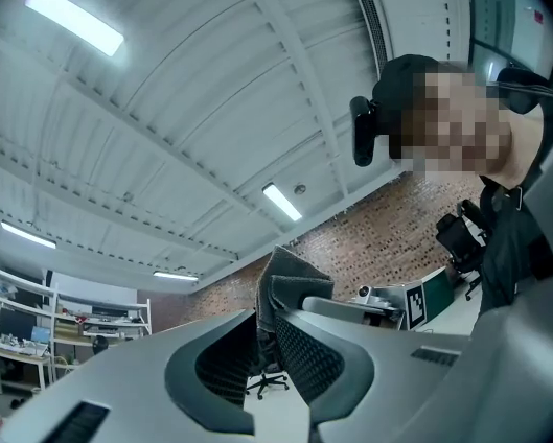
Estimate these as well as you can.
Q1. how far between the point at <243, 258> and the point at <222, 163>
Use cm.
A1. Somewhere around 303.6 centimetres.

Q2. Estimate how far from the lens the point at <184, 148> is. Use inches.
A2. The point at <184, 148> sits about 79.0 inches away.

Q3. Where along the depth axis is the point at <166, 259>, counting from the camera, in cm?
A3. 367.2 centimetres.

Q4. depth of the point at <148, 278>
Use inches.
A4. I'd say 146.2 inches.

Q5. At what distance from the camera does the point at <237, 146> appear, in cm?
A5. That's 232.2 centimetres.

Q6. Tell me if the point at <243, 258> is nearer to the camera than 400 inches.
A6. yes

